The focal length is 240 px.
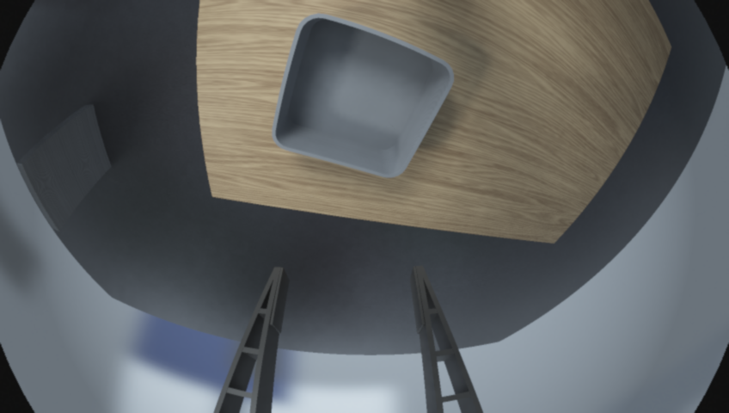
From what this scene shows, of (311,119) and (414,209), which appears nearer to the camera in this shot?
(311,119)

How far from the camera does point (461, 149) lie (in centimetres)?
38.9

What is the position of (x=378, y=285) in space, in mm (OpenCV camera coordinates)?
(121, 671, 1987)

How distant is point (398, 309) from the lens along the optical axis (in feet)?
7.841

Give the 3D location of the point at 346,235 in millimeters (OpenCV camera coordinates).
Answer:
(-117, 182, 1518)

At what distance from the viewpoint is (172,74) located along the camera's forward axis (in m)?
0.742

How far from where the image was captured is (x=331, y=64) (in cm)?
28.7

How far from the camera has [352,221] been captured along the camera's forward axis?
1434mm

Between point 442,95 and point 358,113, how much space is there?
0.132 meters

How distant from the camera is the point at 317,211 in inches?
18.73

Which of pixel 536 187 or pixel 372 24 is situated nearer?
pixel 372 24

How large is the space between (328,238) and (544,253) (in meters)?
2.037

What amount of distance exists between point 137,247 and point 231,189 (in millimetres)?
2317

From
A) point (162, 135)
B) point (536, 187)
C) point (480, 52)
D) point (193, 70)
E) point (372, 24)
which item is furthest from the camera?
point (162, 135)

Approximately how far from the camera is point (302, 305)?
7.360 ft

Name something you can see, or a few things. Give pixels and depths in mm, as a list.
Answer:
- bin (358, 95): 321 mm

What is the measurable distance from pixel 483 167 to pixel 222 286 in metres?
2.426

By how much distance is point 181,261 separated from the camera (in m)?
1.734
